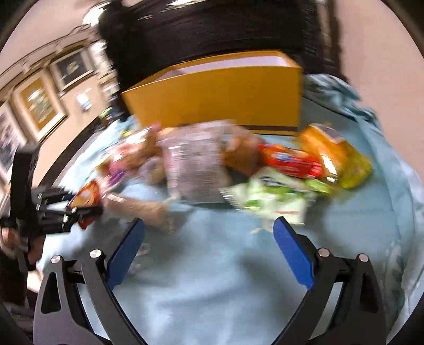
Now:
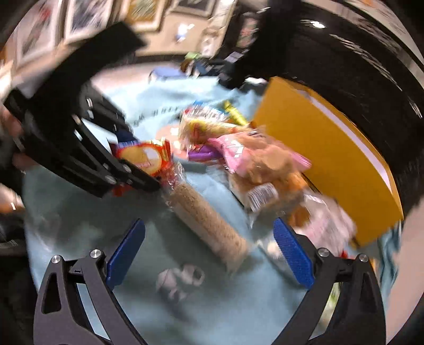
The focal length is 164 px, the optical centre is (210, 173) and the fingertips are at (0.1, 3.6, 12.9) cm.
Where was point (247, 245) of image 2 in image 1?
[158, 205]
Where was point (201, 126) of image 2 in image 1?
[108, 161]
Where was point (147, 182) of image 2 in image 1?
[90, 209]
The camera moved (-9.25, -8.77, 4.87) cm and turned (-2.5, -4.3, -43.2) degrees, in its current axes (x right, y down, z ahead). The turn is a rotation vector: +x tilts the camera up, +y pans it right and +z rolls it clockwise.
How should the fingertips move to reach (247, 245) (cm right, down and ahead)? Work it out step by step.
In image 1: (158, 205)
Lens distortion: too large to triangulate
Depth ~ 14.2 cm
Right of the camera ~ 3.5 cm
Down from the camera ~ 6.8 cm
From the fingertips = (right, down, depth) - fingertips = (3.5, 6.8, 14.2) - (0.1, 3.6, 12.9) = (3.4, 3.2, 1.3) cm
Would closing now pinch that exact spot? no
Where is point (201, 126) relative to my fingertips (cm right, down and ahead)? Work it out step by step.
In image 1: (108, 161)
Lens distortion: too large to triangulate
Depth ~ 20.9 cm
Right of the camera ~ -1.2 cm
Down from the camera ~ -6.2 cm
From the fingertips = (right, down, depth) - fingertips = (-1.2, -6.2, 20.9) - (0.1, 3.6, 12.9) = (-1.3, -9.8, 8.0) cm
Would closing now pinch that exact spot? no
